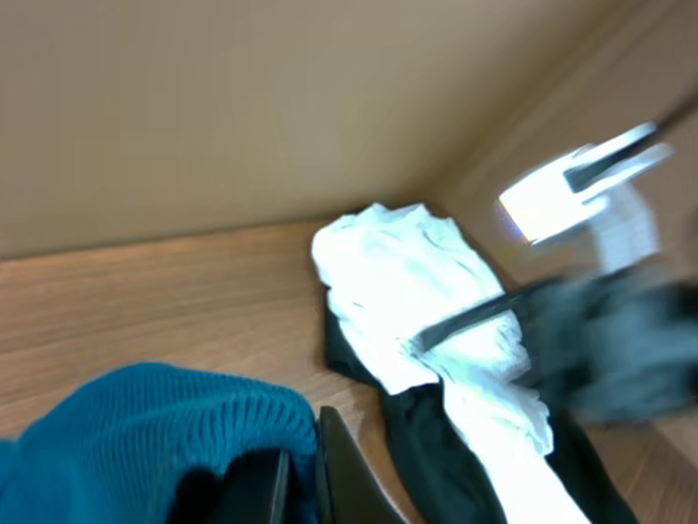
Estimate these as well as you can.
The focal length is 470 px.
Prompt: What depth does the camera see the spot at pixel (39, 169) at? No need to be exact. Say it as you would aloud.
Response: thirty-five centimetres

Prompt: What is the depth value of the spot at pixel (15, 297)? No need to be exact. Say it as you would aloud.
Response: thirty-eight centimetres

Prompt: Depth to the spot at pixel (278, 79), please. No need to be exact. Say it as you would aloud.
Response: forty-three centimetres

